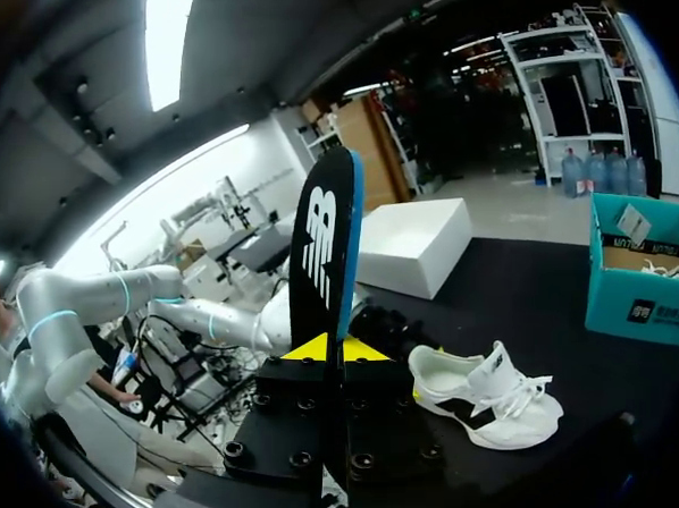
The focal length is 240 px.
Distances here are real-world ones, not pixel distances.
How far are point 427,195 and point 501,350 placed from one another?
139.18 inches

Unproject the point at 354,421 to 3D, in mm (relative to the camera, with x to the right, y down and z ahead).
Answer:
(5, 52, 62)

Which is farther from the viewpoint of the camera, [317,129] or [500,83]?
[317,129]

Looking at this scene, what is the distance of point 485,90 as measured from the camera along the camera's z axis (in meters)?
2.443

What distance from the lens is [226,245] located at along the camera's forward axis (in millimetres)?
2975

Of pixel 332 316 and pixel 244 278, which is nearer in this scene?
pixel 332 316

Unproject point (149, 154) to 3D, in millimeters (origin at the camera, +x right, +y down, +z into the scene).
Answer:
(-3628, -1878, 3231)

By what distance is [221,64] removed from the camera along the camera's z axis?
2.517m

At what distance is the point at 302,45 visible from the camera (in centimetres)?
296.3

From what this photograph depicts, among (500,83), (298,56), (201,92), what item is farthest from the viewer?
(298,56)

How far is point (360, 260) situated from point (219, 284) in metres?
3.417

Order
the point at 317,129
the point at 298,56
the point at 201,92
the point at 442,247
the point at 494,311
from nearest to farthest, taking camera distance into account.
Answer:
the point at 494,311, the point at 442,247, the point at 201,92, the point at 298,56, the point at 317,129

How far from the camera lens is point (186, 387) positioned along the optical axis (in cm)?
135.9

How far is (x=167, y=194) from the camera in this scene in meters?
3.631

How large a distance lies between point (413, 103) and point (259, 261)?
331.5cm

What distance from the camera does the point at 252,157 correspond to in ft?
14.455

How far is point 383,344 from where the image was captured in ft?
1.280

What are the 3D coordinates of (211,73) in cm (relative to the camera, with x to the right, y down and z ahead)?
(-203.3, -287.9, 261.4)

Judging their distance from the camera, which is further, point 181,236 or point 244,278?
point 244,278

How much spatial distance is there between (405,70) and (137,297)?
440.1cm

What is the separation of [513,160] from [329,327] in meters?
4.167

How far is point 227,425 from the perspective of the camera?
129.3cm

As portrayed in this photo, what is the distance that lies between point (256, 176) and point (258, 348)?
4643 millimetres
